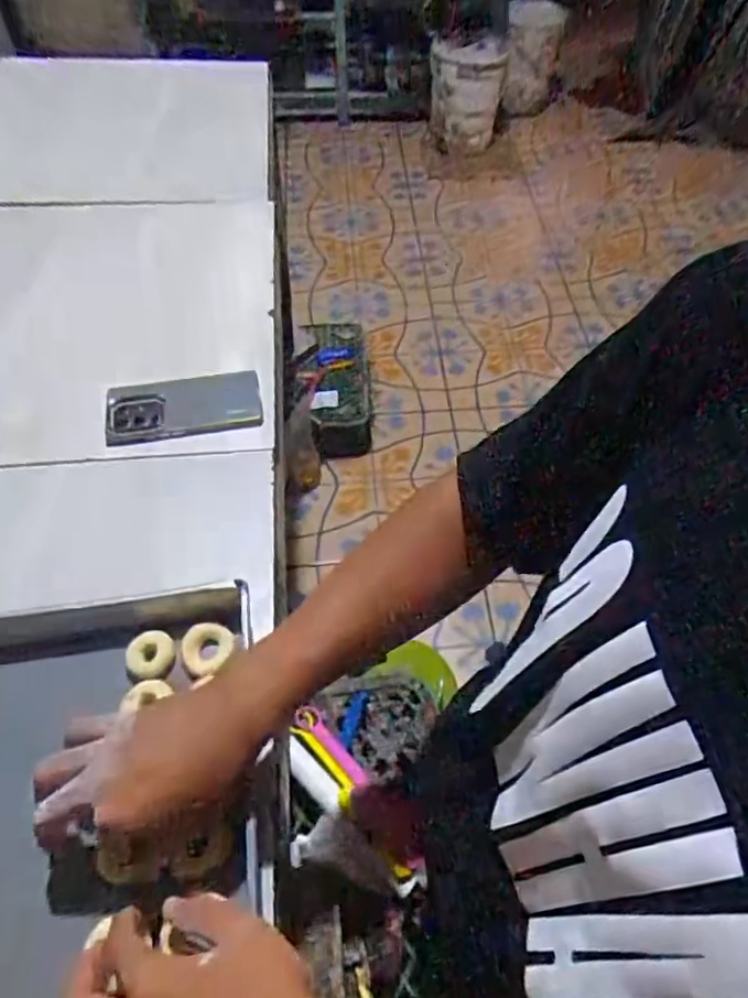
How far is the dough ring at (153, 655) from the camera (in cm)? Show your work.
Opposite edges: (124, 655), (176, 655)
True span ~ 4.2 cm
Apparent span = 176 - 124 = 52 px
Focal length ~ 640 px
Distance from the camera = focal length * true span / apparent span = 640 * 4.2 / 52 = 51.7 cm
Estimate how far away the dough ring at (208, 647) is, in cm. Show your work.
Opposite edges: (206, 622), (205, 677)
True span ~ 4.6 cm
Apparent span = sqrt((206 - 205)**2 + (677 - 622)**2) = 55 px
Distance from the camera = focal length * true span / apparent span = 640 * 4.6 / 55 = 53.5 cm
